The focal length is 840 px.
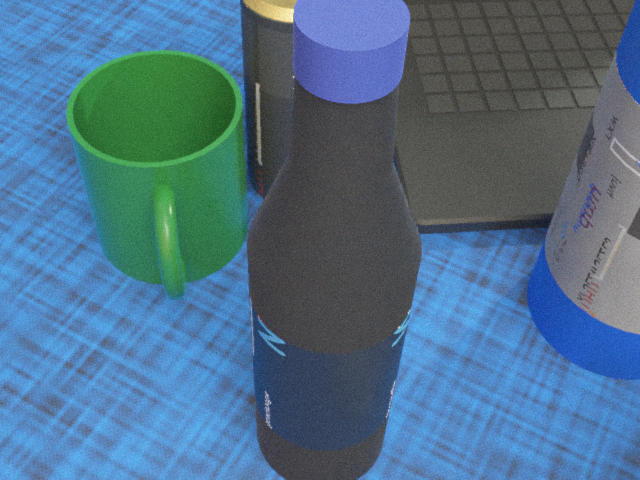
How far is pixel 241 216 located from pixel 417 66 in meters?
0.176

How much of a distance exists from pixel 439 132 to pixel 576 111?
0.297 feet

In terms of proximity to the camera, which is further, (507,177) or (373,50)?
(507,177)

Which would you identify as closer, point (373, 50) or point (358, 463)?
point (373, 50)

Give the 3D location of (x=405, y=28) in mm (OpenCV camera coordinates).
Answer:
(22, -53, 212)

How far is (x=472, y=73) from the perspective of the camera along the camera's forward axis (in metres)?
0.543

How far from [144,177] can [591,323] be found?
21.8 cm

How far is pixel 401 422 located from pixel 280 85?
17.2 cm

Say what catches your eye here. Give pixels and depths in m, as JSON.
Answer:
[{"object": "bottle", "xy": [334, 249], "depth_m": 0.256}]

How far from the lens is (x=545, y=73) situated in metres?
0.544

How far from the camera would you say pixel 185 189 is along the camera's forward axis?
0.391 metres

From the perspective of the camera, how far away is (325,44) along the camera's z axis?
207mm

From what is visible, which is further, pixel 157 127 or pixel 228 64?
pixel 228 64

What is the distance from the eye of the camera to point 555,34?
1.873 feet

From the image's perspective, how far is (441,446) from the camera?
0.390 meters

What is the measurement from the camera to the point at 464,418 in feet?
1.312

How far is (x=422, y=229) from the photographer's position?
1.528 ft

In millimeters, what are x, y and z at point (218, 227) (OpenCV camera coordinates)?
(-51, -6, 426)
